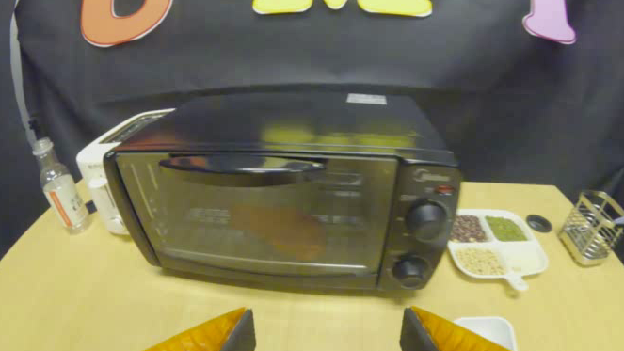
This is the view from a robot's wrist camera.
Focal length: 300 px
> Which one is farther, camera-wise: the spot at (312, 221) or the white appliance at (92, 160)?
The white appliance at (92, 160).
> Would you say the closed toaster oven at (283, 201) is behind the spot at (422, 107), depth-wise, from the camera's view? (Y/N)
N.
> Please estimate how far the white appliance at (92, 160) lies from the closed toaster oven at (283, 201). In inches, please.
Approximately 11.9in.
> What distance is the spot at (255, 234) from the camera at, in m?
Approximately 0.284m.
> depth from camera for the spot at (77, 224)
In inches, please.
Approximately 16.5in.
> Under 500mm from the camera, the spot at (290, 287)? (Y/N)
Y.
